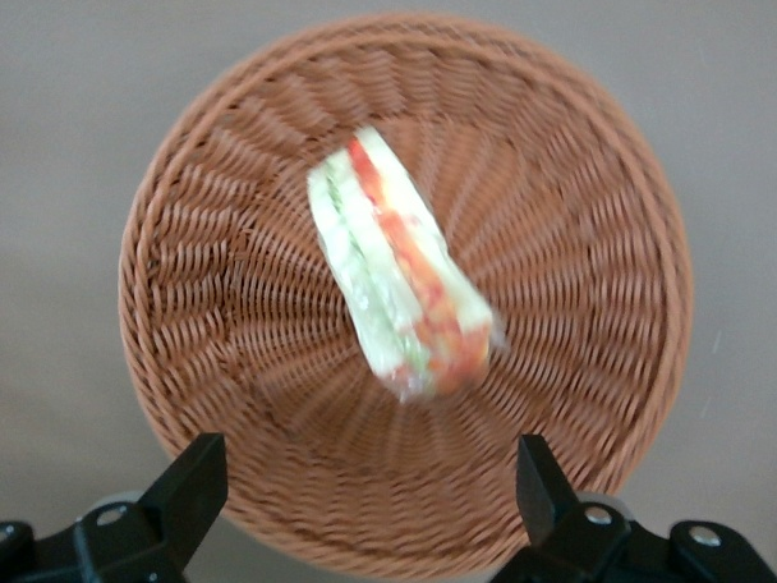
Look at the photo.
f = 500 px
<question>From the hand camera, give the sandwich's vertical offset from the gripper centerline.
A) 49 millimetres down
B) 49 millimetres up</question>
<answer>B</answer>
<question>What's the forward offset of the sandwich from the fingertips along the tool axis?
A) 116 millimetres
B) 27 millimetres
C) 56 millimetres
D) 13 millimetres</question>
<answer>B</answer>
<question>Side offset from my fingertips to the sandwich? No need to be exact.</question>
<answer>7 millimetres to the right</answer>
